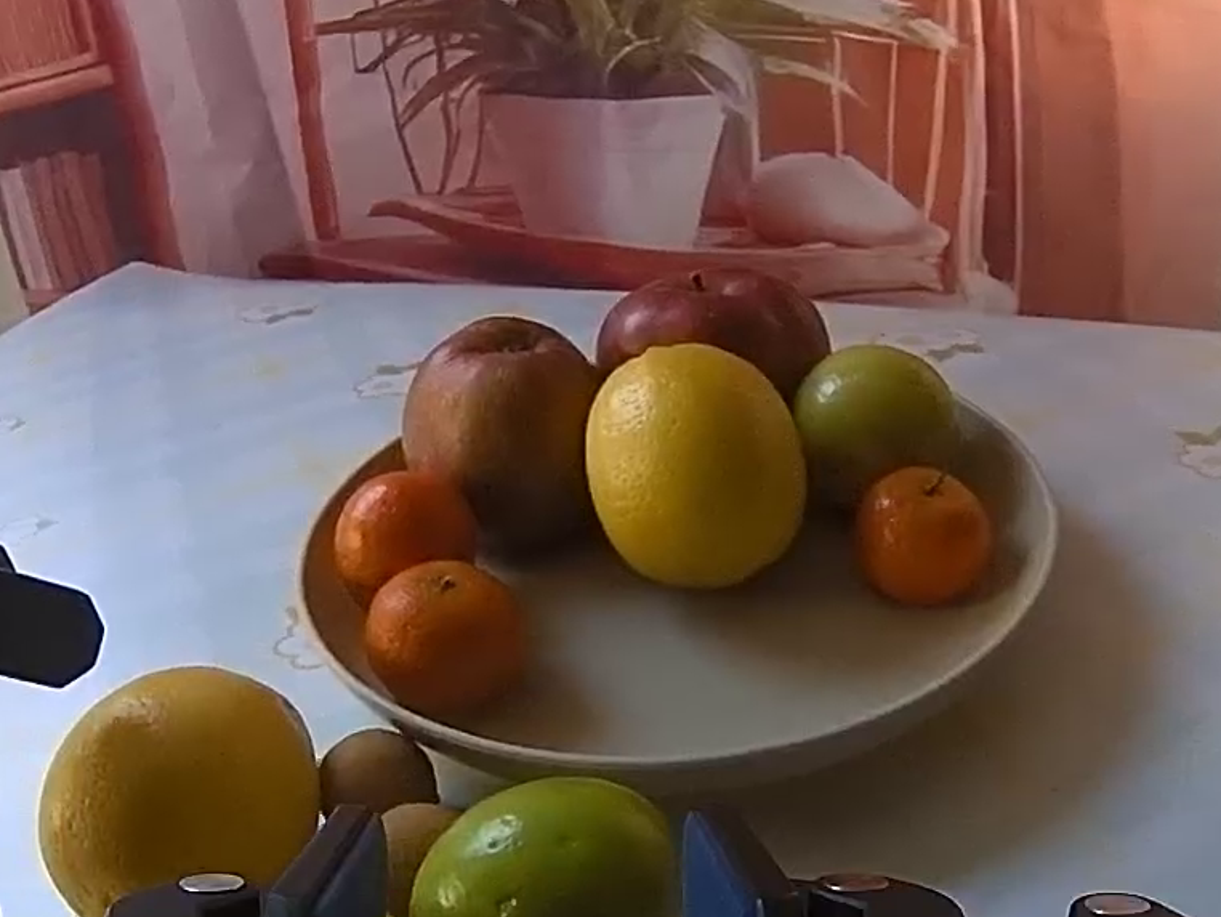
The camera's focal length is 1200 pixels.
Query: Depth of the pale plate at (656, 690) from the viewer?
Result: approx. 27.9 centimeters
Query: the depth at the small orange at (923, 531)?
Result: approx. 27.9 centimeters
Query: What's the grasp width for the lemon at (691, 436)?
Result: approx. 5.3 centimeters
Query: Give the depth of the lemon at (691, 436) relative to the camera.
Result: approx. 27.8 centimeters
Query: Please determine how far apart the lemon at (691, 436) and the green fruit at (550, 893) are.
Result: approx. 12.7 centimeters
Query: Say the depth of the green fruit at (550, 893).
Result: approx. 18.6 centimeters
